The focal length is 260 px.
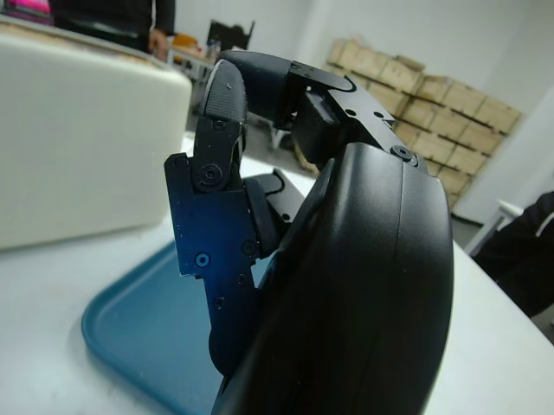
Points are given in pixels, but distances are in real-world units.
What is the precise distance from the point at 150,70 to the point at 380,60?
3.436 metres

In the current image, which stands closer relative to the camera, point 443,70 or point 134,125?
point 134,125

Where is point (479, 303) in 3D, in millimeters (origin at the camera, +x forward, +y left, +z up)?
(433, -351, -166)

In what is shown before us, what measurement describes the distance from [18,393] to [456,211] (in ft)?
15.315

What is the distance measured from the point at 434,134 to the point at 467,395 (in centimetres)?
353.8

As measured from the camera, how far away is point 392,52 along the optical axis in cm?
315.4

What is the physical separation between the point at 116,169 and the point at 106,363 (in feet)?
0.525

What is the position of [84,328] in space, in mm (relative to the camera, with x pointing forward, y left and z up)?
(188, 135, -90)

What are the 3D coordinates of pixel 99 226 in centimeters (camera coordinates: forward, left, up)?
(26.3, 17.1, -2.2)

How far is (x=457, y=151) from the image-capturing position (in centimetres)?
330.6

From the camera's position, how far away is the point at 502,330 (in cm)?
39.0

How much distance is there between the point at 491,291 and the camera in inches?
18.95

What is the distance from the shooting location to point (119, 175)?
24.8 cm

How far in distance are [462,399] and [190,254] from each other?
34.7 centimetres

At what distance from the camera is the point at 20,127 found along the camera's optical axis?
0.183m

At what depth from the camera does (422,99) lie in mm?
3081

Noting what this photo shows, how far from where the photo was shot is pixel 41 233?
0.230m

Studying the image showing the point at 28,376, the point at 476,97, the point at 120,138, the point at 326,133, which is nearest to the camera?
the point at 326,133

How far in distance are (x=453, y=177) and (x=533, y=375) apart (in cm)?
392.6

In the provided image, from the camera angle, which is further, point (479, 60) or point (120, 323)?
point (479, 60)

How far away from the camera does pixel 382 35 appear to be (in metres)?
3.094

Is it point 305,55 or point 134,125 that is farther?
point 305,55

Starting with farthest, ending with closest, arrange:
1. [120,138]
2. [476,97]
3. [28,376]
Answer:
[476,97] > [120,138] > [28,376]
